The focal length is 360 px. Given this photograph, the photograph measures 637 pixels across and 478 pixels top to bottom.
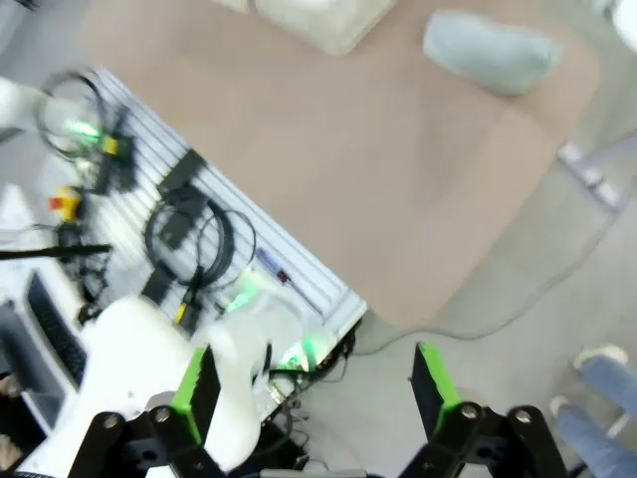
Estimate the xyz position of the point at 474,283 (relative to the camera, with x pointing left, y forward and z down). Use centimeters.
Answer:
(-62.2, 136.2, 14.7)

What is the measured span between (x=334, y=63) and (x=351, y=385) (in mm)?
1314

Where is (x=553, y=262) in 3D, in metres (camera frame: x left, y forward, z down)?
(-0.963, 1.272, 0.064)

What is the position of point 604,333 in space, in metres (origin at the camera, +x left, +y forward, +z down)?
(-1.246, 1.199, 0.377)

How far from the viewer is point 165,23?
0.649 meters

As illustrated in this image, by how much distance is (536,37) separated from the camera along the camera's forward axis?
303mm

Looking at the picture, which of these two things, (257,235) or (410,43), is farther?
(257,235)

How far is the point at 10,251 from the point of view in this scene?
19.01 inches

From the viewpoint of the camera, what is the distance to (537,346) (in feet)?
4.228

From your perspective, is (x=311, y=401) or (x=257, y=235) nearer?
(x=257, y=235)

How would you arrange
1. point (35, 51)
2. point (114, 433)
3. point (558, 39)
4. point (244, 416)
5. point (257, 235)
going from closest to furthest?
point (114, 433) < point (244, 416) < point (558, 39) < point (257, 235) < point (35, 51)

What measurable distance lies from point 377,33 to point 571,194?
1.199 m

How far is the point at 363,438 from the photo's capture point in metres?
1.482

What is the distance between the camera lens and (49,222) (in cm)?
93.1

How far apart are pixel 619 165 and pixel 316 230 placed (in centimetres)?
148.4

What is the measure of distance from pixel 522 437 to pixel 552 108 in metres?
0.573

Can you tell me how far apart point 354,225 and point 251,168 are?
20.1 centimetres

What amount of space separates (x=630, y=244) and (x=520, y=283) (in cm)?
58.8

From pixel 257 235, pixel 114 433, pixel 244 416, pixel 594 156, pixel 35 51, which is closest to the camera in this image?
pixel 114 433

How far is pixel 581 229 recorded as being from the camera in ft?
4.050

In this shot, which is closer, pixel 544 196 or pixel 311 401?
pixel 544 196

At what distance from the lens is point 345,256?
55.5 cm

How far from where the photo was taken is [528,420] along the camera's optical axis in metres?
0.085
